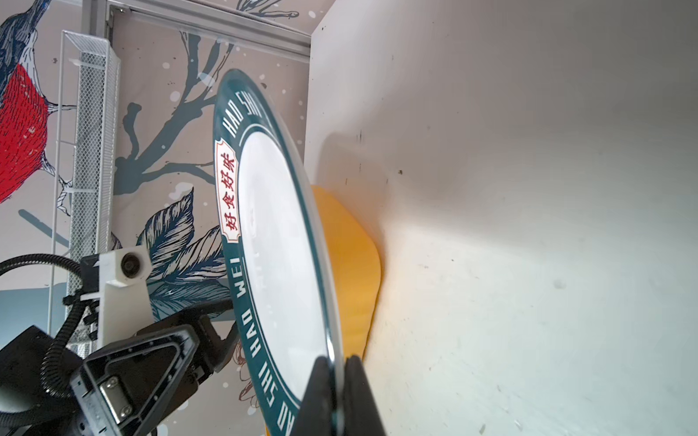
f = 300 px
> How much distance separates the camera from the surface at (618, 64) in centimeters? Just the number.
13.7
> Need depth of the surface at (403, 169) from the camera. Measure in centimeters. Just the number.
28.1
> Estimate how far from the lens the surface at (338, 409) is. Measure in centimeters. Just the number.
7.9
